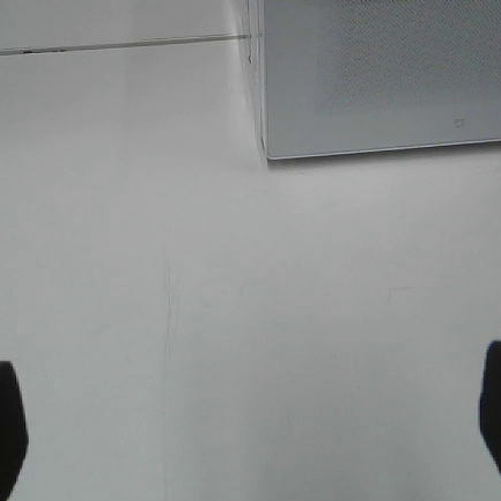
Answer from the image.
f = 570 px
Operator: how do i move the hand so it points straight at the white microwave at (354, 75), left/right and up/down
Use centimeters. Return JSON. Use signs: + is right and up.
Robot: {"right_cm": 8.9, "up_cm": 4.0}
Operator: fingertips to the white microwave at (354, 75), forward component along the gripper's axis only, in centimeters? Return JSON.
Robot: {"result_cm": 40.3}
